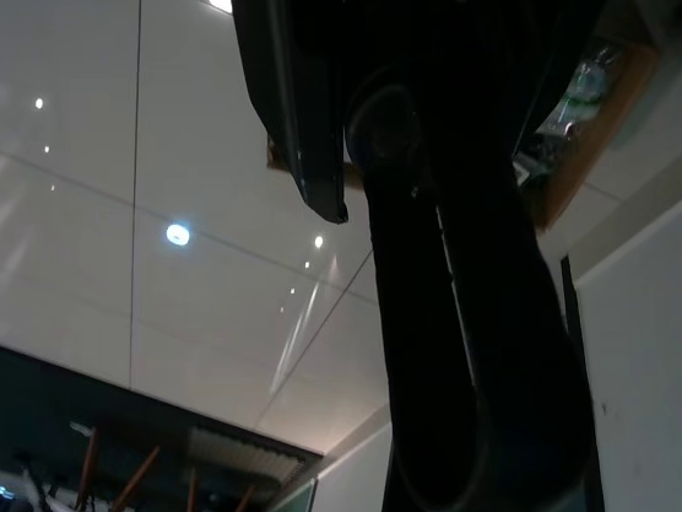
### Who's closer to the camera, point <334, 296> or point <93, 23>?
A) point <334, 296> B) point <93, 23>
B

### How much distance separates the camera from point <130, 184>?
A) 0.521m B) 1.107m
B

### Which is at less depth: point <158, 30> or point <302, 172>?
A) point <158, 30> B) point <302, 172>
B

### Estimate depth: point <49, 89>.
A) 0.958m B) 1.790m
A

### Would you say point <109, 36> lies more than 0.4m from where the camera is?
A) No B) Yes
B

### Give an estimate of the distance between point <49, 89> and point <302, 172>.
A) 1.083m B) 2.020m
A

